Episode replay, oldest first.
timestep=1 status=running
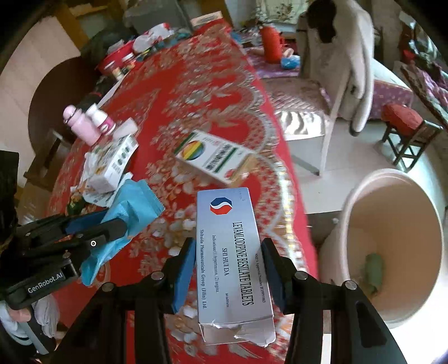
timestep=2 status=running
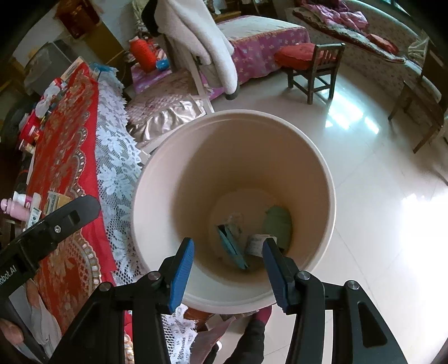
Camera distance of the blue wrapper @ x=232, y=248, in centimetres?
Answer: 35.4 centimetres
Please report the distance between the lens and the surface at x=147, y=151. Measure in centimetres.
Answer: 72.1 centimetres
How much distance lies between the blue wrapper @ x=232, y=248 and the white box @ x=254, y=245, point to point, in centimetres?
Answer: 4.8 centimetres
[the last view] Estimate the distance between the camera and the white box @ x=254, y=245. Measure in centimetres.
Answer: 33.9 centimetres
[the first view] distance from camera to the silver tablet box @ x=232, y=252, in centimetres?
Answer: 11.3 centimetres
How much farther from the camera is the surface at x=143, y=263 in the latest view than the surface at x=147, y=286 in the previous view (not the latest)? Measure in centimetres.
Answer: 12.4 centimetres
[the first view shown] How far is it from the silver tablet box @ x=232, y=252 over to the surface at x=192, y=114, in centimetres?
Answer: 28.6 centimetres
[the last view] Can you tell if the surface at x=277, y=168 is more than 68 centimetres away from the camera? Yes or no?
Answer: no
